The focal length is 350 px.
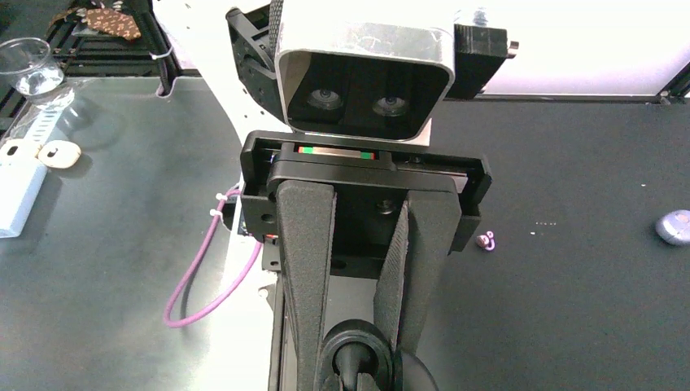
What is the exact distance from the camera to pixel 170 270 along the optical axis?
0.469 meters

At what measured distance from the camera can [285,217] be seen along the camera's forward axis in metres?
0.122

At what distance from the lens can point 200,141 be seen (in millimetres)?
590

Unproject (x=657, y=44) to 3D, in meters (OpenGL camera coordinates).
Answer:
(0.580, 0.279, -0.639)

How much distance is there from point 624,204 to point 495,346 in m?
0.329

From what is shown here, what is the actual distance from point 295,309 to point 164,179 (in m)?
0.506

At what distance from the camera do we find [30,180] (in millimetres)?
512

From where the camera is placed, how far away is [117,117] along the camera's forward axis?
2.017 ft

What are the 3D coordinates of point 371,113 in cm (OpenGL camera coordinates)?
(0.9, 2.4, -10.0)

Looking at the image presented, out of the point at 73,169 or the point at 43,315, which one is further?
the point at 73,169

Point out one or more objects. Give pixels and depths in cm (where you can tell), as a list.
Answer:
- clear cup (28, 69)
- purple cable (192, 266)
- tiny lilac earbud (486, 241): 49.1 cm

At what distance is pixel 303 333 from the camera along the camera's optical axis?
0.382ft

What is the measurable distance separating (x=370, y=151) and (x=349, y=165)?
12mm

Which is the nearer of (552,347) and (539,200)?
(552,347)

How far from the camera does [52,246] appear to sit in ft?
1.587

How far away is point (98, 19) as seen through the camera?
75.4 centimetres

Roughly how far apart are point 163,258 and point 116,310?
0.081 m
